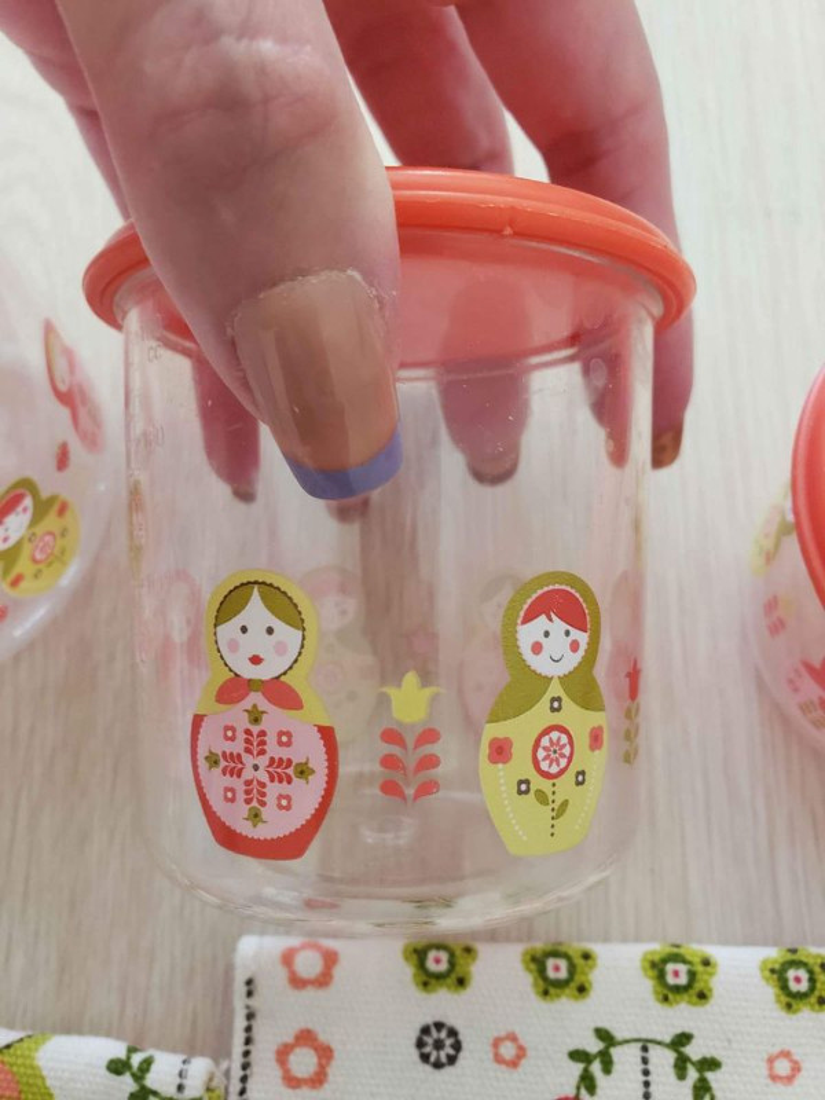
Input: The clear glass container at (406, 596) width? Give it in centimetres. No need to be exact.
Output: ~7 centimetres.
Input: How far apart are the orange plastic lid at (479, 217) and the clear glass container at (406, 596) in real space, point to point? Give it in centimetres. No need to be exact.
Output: ~6 centimetres.
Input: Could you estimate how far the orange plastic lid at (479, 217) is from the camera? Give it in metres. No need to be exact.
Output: ~0.18 metres.
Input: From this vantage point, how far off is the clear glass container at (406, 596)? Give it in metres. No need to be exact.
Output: ~0.21 metres.
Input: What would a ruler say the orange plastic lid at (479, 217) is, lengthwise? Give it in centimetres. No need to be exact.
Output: ~7 centimetres.
